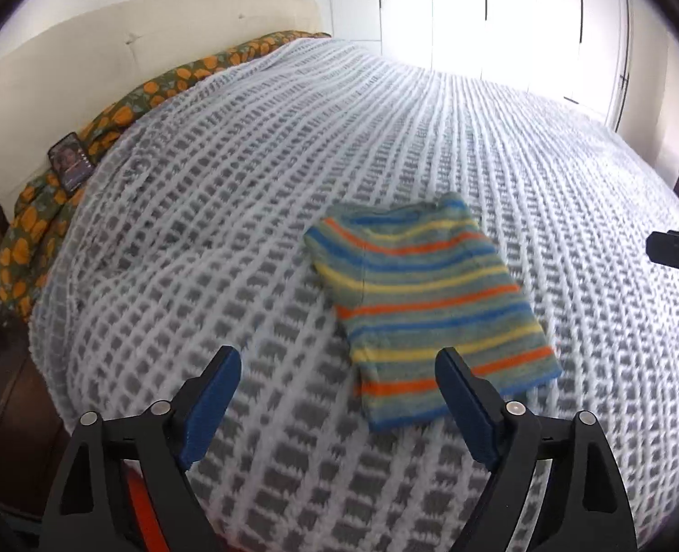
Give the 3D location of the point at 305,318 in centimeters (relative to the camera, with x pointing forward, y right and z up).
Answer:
(29.7, -3.7, -4.5)

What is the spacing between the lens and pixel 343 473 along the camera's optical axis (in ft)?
0.618

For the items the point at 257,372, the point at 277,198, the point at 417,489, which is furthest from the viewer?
the point at 277,198

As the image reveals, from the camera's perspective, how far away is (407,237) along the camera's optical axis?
379 mm

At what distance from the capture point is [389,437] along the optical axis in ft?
0.691

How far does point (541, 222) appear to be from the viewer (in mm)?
414

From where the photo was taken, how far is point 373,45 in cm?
229.3

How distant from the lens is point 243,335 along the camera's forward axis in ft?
0.922

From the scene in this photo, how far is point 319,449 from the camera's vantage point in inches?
7.98

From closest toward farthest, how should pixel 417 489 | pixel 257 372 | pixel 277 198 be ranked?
1. pixel 417 489
2. pixel 257 372
3. pixel 277 198

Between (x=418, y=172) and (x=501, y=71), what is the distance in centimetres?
300.6

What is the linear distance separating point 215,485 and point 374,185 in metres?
0.481

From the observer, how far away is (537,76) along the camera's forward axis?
187.3 centimetres

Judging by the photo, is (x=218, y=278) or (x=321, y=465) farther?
(x=218, y=278)

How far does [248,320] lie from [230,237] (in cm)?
15.4

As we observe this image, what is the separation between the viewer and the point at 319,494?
0.578 feet

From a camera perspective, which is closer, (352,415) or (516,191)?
(352,415)

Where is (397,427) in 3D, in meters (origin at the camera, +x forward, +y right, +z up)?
(0.216, 0.051, -0.132)

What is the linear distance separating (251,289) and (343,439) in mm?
201

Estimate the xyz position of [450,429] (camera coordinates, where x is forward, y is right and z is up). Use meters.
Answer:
(0.211, 0.101, -0.139)

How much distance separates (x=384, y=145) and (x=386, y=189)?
0.180m

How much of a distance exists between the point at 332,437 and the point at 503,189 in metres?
0.535

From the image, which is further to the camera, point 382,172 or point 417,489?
point 382,172
